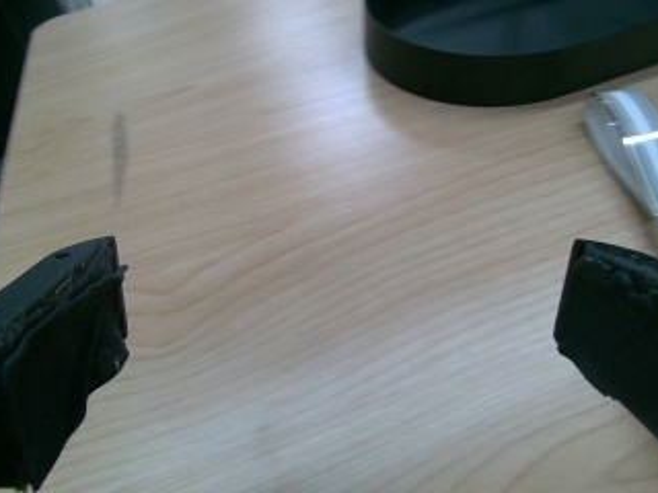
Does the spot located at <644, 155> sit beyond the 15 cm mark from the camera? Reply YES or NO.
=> YES
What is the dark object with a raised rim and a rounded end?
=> It appears to be a shallow tray or similar open container.
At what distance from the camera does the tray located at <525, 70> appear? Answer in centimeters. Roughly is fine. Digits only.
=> 23
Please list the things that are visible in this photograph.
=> The photograph shows a pale wood-grain surface, a black tray-like container, a shiny clear or silvery object, and two black gripper fingers.
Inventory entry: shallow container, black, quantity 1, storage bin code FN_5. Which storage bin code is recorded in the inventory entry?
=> Bin code FN_5
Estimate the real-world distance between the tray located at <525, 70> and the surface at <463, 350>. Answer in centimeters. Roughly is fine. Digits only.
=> 15
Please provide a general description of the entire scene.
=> The camera looks down at a light, wood-grain surface that is largely empty in the middle. A black, rimmed container is partly visible at the upper right, with a shiny, pale object below it at the right edge. Two dark, worn gripper fingers enter from the left and right sides.
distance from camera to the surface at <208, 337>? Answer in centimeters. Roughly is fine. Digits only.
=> 17
